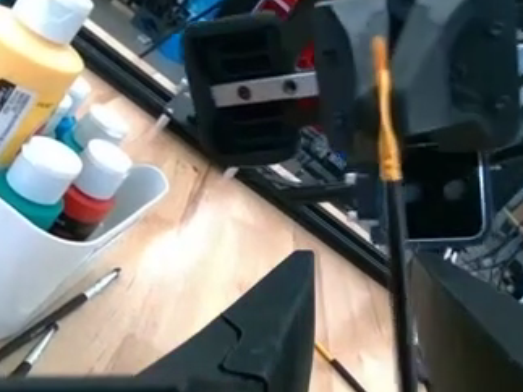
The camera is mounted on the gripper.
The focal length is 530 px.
Operator: For the gripper to move toward the yellow bottle, is the correct image-space direction up or down?
Robot: Up
Operator: Looking at this photo, which direction (right or left) should the gripper shift to avoid the cap at (52, 7)?
Robot: Right
Operator: Which lateral direction increases the gripper's distance from the yellow bottle?
Robot: Right
Operator: Answer down or up: on screen, which way is the cap at (52, 7) from the yellow bottle?
Robot: Up
